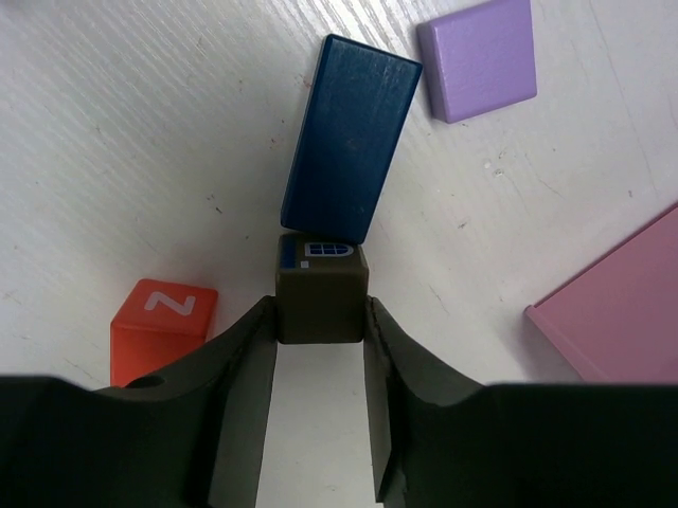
Q: what is distance between point (198, 365) and point (642, 313)
(A) 8.5 cm
(B) 15.4 cm
A: B
Q: Tell me the distance from the camera to point (442, 82).
(A) 12.3 cm
(B) 22.2 cm
A: A
Q: For the log: distance between point (43, 40) and point (394, 249)?
(A) 28.1 cm
(B) 5.9 cm
(C) 61.3 cm
(D) 12.9 cm
A: D
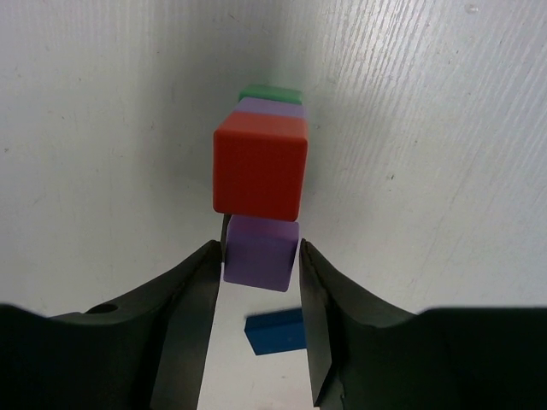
Q: what is distance between point (242, 122) and point (522, 289)
(A) 45.3 cm
(B) 11.7 cm
(C) 6.0 cm
(D) 23.0 cm
A: D
Q: Tell me the distance from the camera to point (114, 289).
(A) 17.2 cm
(B) 39.7 cm
(C) 11.3 cm
(D) 26.1 cm
A: D
Q: For the log: distance between point (267, 235) and point (114, 289)?
(A) 82.1 cm
(B) 18.0 cm
(C) 49.5 cm
(D) 29.9 cm
A: B
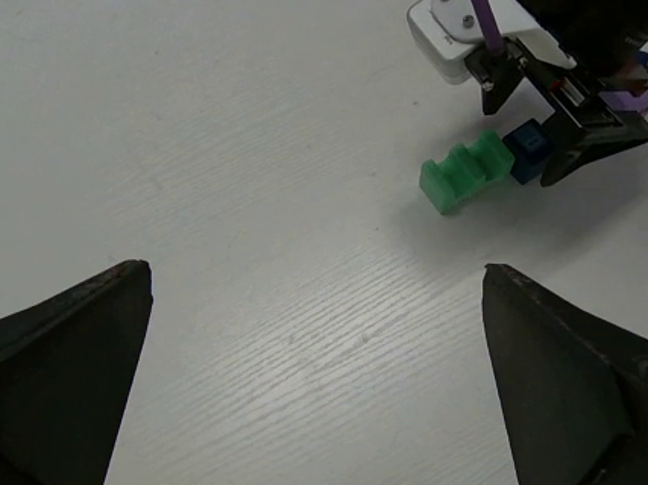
Q: what is distance between point (267, 359) and point (410, 176)
(A) 32.9 cm
(B) 4.3 cm
(C) 16.6 cm
(D) 8.4 cm
A: C
Q: Tell me the distance from the camera to point (346, 212).
(A) 43.2 cm
(B) 22.9 cm
A: A
Q: For the log: distance between point (469, 59) and point (20, 337)?
(A) 24.4 cm
(B) 15.9 cm
A: A
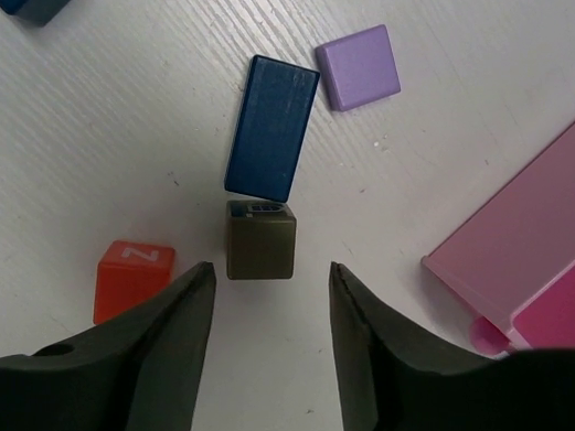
Q: what is distance between point (241, 308) and point (477, 205)
(A) 30.0 cm
(B) 13.7 cm
A: B
Q: Tell me the distance from the camera to point (241, 308).
(A) 22.5 cm
(B) 82.4 cm
(C) 53.5 cm
(D) 34.7 cm
A: A
Q: For the log: distance between point (352, 36) and point (159, 114)?
(A) 9.1 cm
(B) 5.5 cm
A: A
